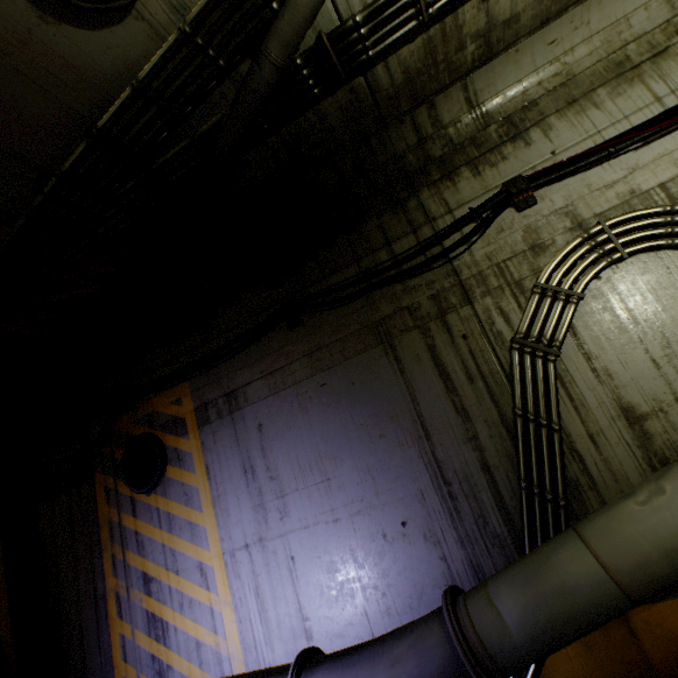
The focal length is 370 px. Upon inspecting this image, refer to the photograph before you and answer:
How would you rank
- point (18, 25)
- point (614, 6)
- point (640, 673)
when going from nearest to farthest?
point (18, 25)
point (640, 673)
point (614, 6)

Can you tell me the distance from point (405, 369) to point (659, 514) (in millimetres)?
2405

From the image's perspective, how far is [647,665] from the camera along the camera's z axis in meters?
2.90

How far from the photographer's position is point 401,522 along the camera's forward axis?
3866 mm

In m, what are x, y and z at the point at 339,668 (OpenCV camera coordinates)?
(0.01, 2.46, 2.80)

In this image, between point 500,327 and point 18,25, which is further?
point 500,327

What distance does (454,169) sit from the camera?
4.35 metres

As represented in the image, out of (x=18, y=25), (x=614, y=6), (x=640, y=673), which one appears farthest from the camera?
(x=614, y=6)

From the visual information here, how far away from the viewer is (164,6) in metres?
2.76

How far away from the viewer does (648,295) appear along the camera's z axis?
334 cm

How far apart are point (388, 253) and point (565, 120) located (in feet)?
7.68

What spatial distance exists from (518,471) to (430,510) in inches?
38.0

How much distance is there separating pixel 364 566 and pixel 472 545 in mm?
1162

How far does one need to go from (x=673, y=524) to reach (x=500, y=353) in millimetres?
1936

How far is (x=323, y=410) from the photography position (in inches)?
176

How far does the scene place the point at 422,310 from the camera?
419cm

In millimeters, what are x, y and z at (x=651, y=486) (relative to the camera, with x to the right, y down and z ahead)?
(1961, 921, 2273)

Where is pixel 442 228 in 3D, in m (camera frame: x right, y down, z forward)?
(1.19, -1.27, 4.24)

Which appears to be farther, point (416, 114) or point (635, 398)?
point (416, 114)

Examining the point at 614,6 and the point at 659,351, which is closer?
the point at 659,351

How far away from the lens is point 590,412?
3360mm

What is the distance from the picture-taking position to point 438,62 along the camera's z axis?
380cm

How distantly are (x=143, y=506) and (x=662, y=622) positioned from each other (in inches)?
229
